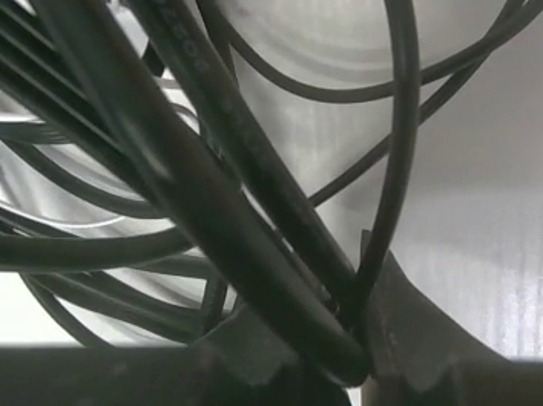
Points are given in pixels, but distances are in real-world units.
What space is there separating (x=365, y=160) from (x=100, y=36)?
96mm

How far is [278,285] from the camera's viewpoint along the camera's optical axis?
7.6 cm

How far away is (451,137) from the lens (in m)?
0.140

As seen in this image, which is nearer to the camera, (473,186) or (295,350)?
(295,350)

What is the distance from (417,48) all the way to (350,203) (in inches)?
1.87

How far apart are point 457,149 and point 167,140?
0.091 m

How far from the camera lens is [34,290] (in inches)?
9.39

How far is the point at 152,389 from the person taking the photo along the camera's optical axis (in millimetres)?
34

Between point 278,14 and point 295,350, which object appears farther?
point 278,14

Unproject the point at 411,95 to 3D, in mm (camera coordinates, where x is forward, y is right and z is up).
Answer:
(134, 33, 25)

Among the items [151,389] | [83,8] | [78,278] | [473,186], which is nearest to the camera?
[151,389]

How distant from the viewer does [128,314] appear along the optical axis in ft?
0.712

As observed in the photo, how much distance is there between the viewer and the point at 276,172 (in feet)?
0.277

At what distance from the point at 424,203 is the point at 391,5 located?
2.00 inches

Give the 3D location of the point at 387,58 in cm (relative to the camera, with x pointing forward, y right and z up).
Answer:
(14.0, 2.8, 3.5)

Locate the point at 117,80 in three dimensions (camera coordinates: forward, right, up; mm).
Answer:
(69, -17, 14)

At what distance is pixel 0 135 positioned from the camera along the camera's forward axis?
199mm

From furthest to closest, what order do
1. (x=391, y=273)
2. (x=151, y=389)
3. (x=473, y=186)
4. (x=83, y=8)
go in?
(x=473, y=186) > (x=391, y=273) > (x=83, y=8) > (x=151, y=389)

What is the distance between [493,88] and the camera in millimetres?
130

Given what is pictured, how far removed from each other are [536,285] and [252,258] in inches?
4.02

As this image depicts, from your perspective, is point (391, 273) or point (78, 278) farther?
point (78, 278)

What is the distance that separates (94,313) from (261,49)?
0.445 feet

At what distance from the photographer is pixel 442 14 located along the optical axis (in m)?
0.129
